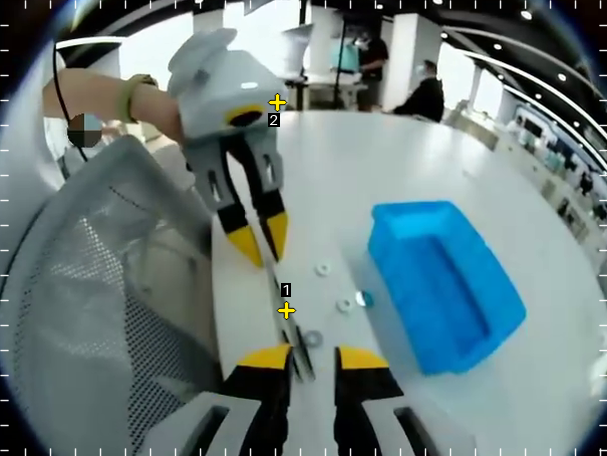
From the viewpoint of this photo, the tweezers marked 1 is 178 millimetres away.
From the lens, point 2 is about 121 millimetres away.
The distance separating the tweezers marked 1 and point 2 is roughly 165 millimetres.
